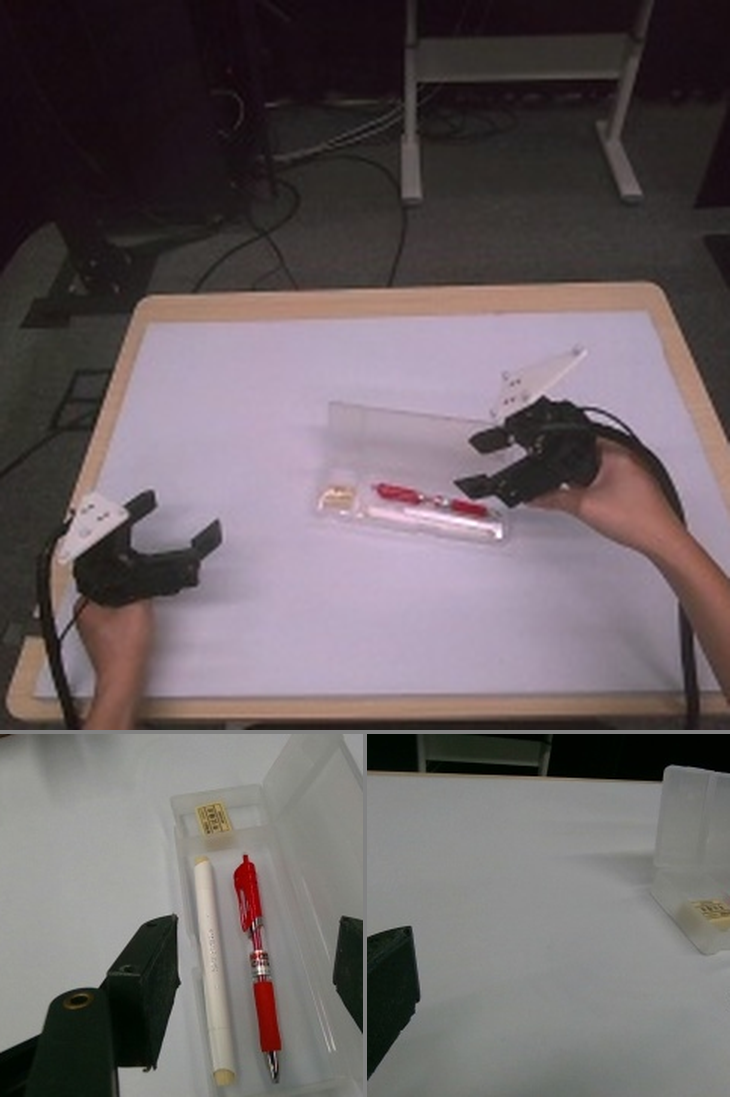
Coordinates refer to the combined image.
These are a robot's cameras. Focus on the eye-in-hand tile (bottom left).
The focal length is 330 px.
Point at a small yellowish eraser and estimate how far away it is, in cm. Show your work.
Position in the image: (211, 816)
Endpoints: (199, 821), (227, 815)
Span in the image = √((227 − 199)² + (821 − 815)²) = 29 px
Physical span ≈ 2.2 cm
Depth = focal length × physical span ÷ span in the image = 330 × 2.2 ÷ 29 = 25.0 cm
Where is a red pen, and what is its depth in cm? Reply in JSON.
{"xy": [257, 967], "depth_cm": 19.8}
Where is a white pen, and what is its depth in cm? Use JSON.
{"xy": [212, 961], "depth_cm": 20.6}
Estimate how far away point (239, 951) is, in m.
0.215
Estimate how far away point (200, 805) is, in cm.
25.5
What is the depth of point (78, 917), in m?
0.230
